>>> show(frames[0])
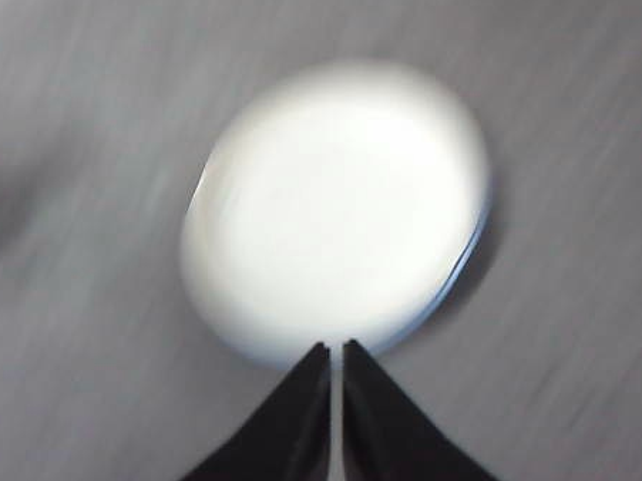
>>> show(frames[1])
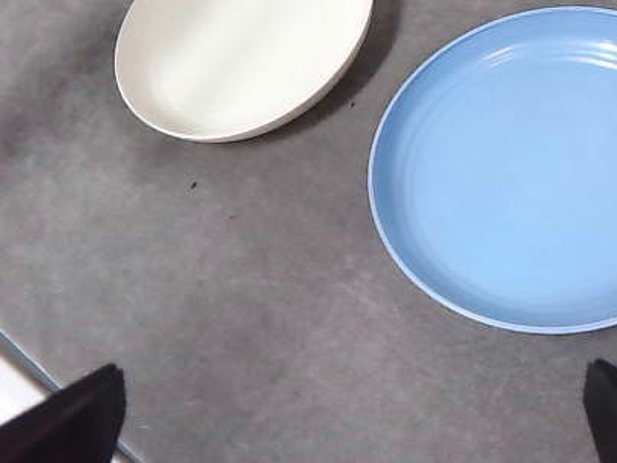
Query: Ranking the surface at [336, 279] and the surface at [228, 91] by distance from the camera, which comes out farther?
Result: surface at [228, 91]
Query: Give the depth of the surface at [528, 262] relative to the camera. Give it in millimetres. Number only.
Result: 367
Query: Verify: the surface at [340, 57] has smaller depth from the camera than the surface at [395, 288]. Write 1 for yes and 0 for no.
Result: 0
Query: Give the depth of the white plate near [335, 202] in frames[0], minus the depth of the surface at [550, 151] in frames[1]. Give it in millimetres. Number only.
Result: 97
